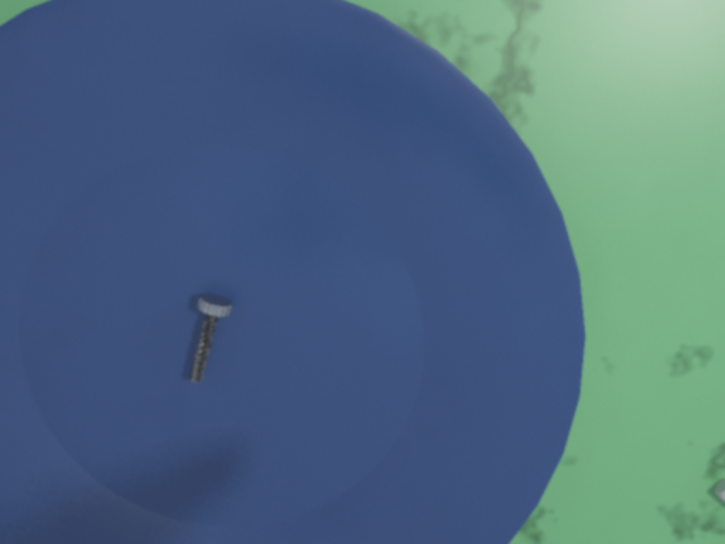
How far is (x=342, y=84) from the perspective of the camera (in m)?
0.247

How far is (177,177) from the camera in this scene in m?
0.263

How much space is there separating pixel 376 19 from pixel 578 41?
7.1cm

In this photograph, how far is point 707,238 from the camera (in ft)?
0.901

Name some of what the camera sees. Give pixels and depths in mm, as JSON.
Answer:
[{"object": "bolt", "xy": [204, 345], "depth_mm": 271}, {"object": "plate", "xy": [272, 202], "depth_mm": 266}]

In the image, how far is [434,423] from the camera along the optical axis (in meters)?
0.285

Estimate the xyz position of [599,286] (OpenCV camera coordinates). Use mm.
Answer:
(86, 5, 279)

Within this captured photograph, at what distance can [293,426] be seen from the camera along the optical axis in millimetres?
288

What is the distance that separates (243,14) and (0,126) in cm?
8.9

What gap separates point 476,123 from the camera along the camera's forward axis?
0.809ft

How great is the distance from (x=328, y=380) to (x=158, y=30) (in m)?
0.135

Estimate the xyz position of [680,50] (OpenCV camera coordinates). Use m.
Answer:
(0.107, -0.074, 0.257)

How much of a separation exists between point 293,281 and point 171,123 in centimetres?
6.9

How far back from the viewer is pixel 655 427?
29.4 cm

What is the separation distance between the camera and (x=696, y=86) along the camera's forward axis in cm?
26.1
